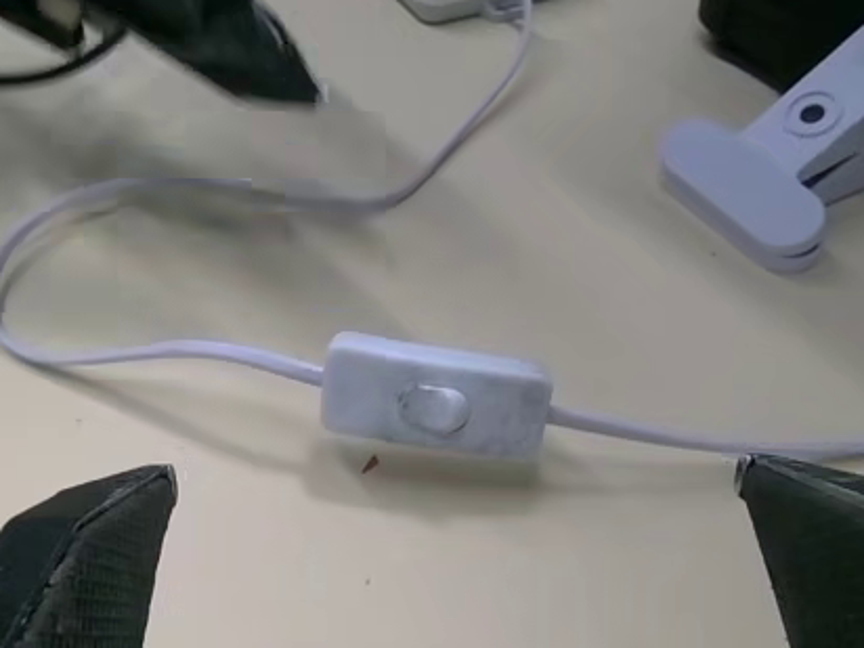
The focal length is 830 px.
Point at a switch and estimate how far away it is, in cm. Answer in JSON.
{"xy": [435, 399], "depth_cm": 21.1}
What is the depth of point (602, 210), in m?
0.302
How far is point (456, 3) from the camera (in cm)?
38.3
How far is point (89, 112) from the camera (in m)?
0.323
